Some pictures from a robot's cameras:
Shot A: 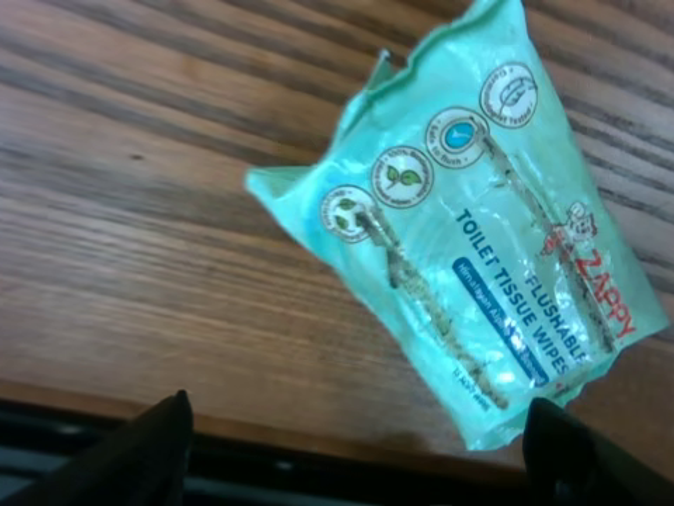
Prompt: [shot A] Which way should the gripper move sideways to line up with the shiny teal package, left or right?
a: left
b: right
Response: b

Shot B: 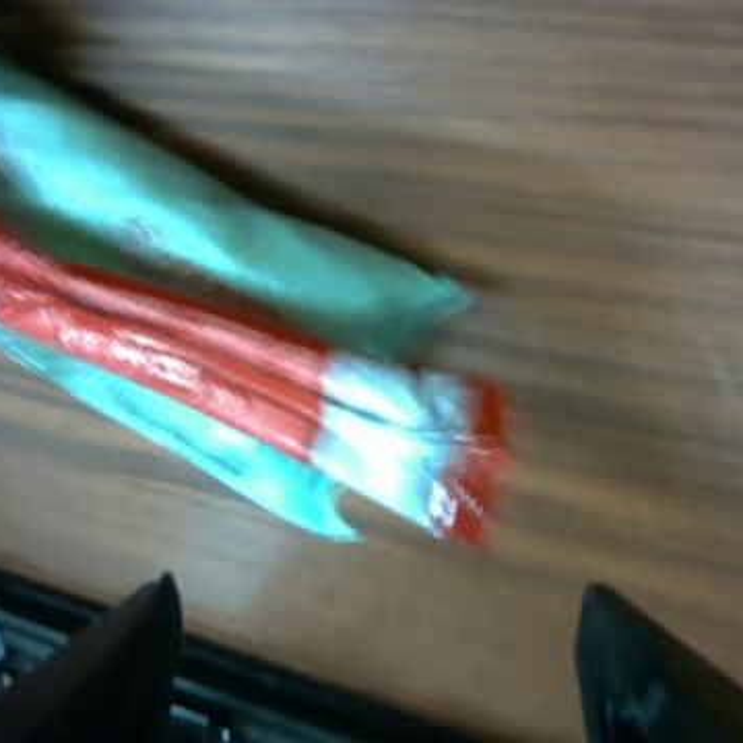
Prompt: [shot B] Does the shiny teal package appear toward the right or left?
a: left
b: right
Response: a

